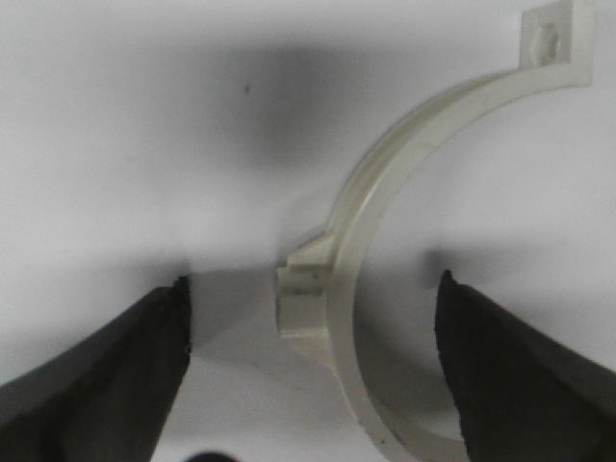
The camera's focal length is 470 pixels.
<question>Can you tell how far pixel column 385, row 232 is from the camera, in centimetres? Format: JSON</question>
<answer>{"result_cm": 13}</answer>
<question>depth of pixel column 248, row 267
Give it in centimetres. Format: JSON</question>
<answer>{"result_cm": 13}</answer>
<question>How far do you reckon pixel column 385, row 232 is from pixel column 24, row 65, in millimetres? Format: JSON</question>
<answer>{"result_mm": 99}</answer>
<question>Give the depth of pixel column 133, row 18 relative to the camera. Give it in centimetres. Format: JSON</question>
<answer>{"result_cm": 11}</answer>
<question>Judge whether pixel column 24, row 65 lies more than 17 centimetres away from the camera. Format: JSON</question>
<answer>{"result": false}</answer>
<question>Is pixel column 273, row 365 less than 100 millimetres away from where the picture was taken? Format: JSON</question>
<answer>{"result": false}</answer>
